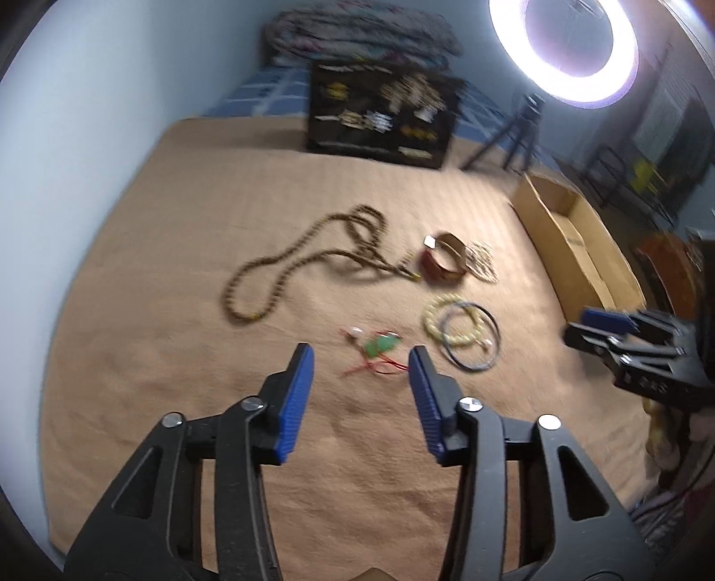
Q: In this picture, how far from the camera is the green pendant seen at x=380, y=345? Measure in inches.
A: The camera is 9.4 inches from the green pendant seen at x=380, y=345.
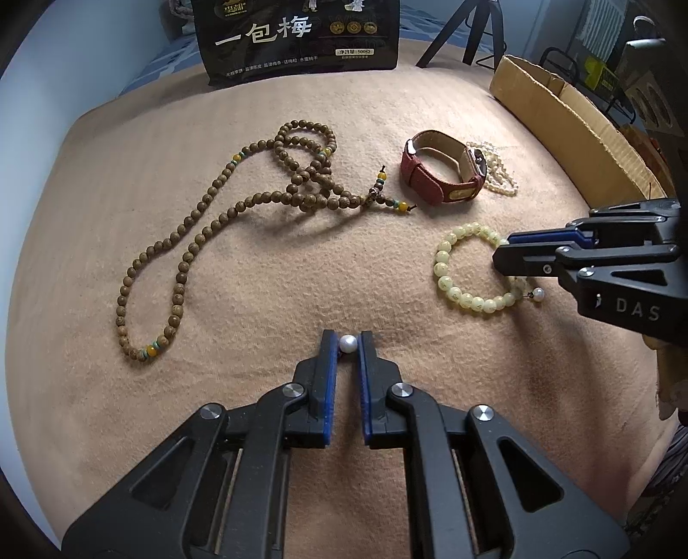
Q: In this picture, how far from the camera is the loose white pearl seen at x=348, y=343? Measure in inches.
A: The camera is 4.6 inches from the loose white pearl seen at x=348, y=343.
